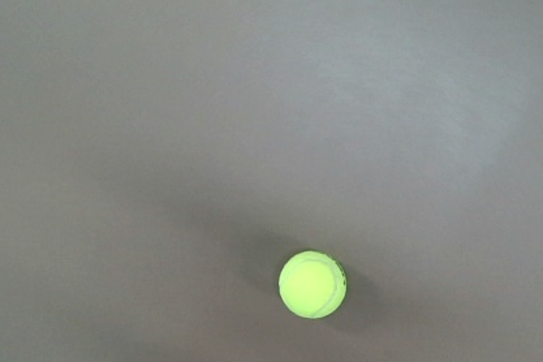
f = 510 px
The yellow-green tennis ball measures 6 centimeters across.
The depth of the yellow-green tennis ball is 45 centimeters.
